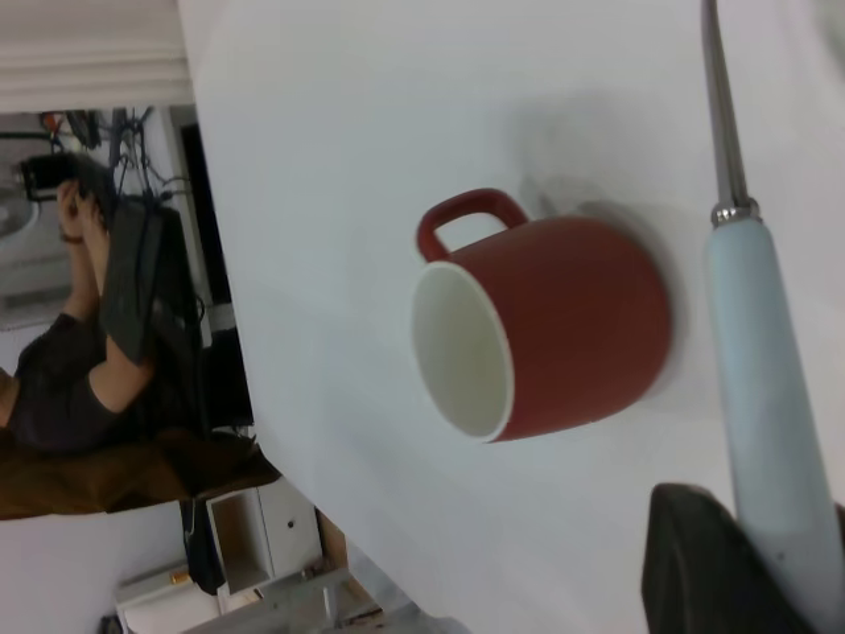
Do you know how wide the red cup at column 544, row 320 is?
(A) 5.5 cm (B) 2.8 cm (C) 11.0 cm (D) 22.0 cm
C
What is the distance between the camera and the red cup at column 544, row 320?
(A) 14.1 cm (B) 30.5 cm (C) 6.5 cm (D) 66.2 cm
B
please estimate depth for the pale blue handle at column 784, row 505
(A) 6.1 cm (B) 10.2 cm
B
